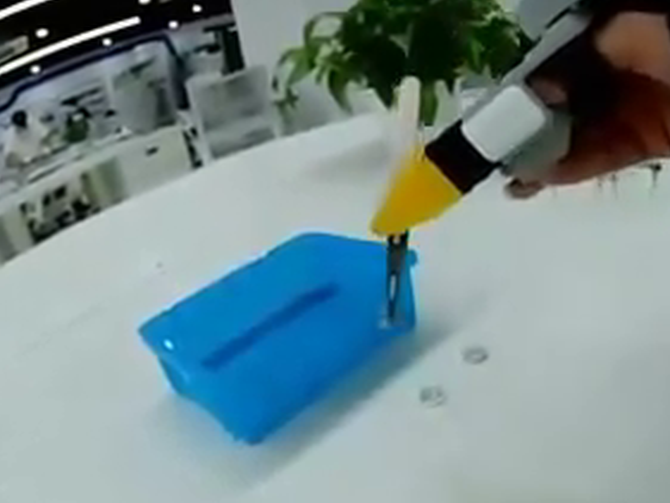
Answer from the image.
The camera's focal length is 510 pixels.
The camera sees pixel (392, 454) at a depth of 10 inches.
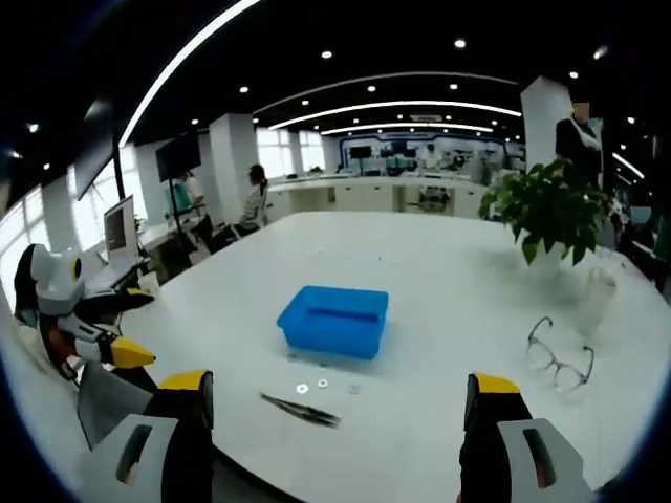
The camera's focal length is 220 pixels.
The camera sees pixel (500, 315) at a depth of 14 inches.
